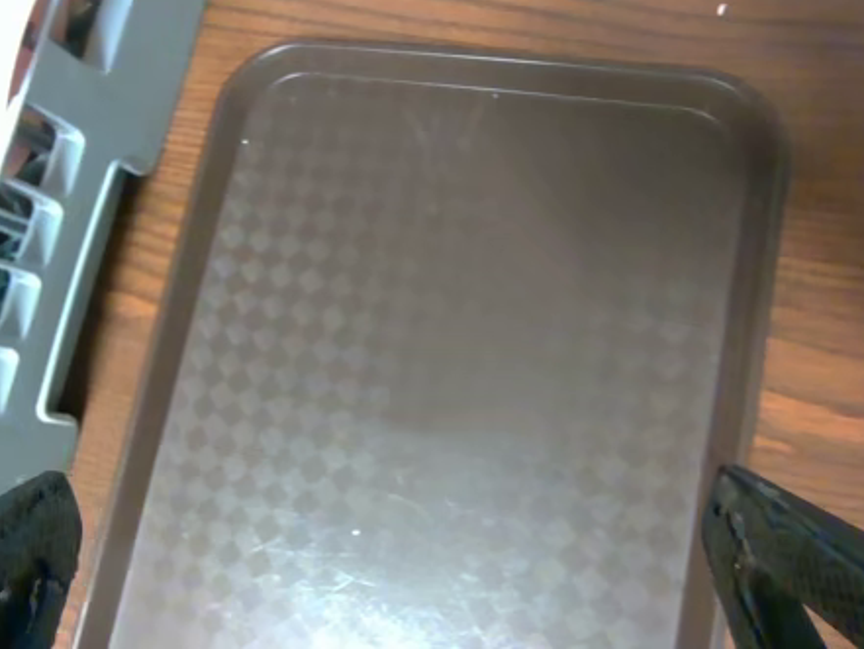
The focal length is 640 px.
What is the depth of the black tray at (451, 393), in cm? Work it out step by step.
Physical size: about 31.0 cm
Opposite edges: (156, 338), (756, 388)
Size in the image = sqrt((756 - 156)^2 + (388 - 338)^2) = 602 px
Depth = focal length * physical size / size in the image = 640 * 31.0 / 602 = 33.0 cm
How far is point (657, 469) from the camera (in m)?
0.293
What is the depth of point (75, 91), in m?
0.325
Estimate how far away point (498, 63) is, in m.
0.348
